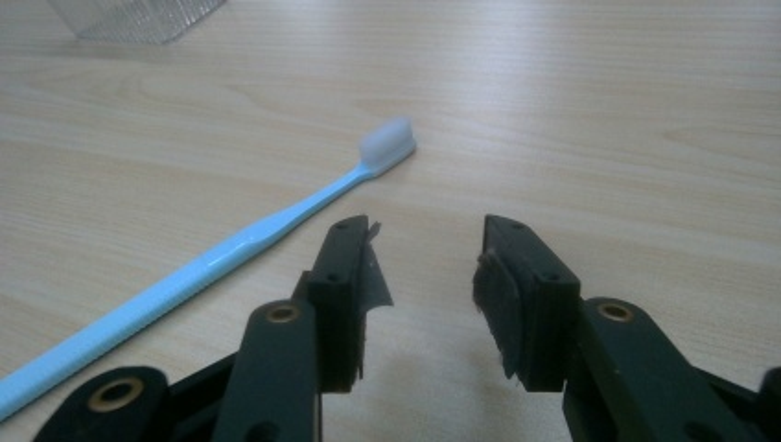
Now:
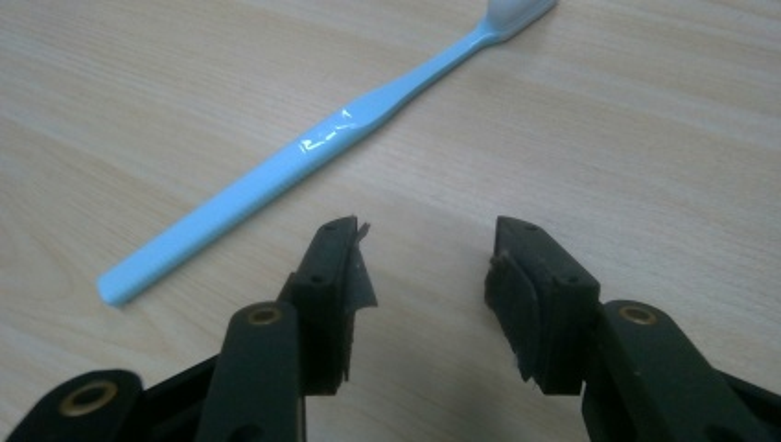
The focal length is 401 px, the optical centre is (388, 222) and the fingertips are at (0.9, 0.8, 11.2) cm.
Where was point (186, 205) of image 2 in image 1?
[80, 326]
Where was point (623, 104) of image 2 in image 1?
[467, 211]
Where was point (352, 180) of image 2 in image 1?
[250, 288]
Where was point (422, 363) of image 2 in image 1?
out of view
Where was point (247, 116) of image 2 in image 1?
[160, 246]
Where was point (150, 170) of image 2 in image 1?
[49, 298]
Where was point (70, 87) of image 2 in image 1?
out of view
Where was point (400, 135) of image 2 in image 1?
[294, 249]
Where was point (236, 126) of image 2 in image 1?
[149, 254]
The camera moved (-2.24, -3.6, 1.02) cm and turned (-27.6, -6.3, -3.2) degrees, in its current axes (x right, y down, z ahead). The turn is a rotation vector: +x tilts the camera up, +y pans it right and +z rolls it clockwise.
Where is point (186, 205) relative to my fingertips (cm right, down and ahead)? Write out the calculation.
Match in image 1: (80, 326)
Lens distortion: small
Without the rotation = (80, 326) rotated by (27.6, 6.3, 3.2) degrees = (145, 113)
Parallax in y = 113 - 205 = -92 px
Pixels from centre = 113 - 222 = -109 px
Depth = (focal length × move down - pixels from centre × move ahead) / parallax = (401 × (-3.6) - (-109) × 1.02) / (-92) = (-1443.6 - (-111.18)) / (-92) = -1332.42 / (-92) = 14.5 cm
Right of the camera = (x - centre x) × depth / focal length = (186 - 388) × 14.5 / 401 = -7.3 cm
Down from the camera = (y - centre y) × depth / focal length = (205 - 222) × 14.5 / 401 = -0.6 cm
Offset = (right, down, depth) - fingertips = (-7.3, -0.6, 14.5) - (0.9, 0.8, 11.2) = (-8.2, -1.4, 3.3) cm
Between the fingers? no
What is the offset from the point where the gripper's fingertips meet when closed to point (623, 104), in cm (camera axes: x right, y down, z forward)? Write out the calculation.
Match in image 1: (467, 211)
Lens distortion: small
Without the rotation = (467, 211) rotated by (27.6, 6.3, 3.2) degrees = (537, 1)
Parallax in y = 1 - 104 = -103 px
Pixels from centre = 1 - 222 = -221 px
Depth = (focal length × move down - pixels from centre × move ahead) / parallax = (401 × (-3.6) - (-221) × 1.02) / (-103) = (-1443.6 - (-225.42)) / (-103) = -1218.18 / (-103) = 11.8 cm
Right of the camera = (x - centre x) × depth / focal length = (623 - 388) × 11.8 / 401 = 6.9 cm
Down from the camera = (y - centre y) × depth / focal length = (104 - 222) × 11.8 / 401 = -3.5 cm
Offset = (right, down, depth) - fingertips = (6.9, -3.5, 11.8) - (0.9, 0.8, 11.2) = (6.0, -4.3, 0.6) cm
Between the fingers? no
